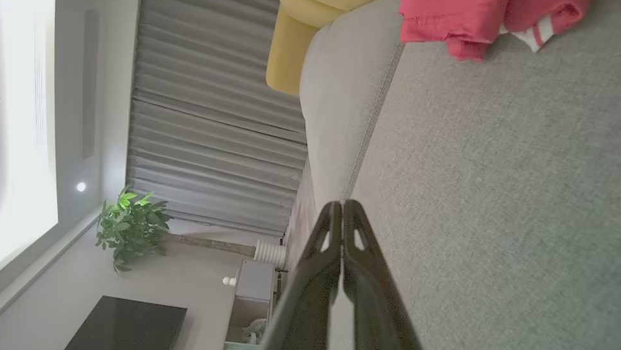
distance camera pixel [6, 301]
2.49 meters.
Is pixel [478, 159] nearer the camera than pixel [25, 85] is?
Yep.
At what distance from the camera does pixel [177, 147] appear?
3.84 meters.
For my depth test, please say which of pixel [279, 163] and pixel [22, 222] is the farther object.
Pixel [279, 163].
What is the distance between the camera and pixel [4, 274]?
2.60 meters.
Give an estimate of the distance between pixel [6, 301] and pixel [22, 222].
0.65 meters.
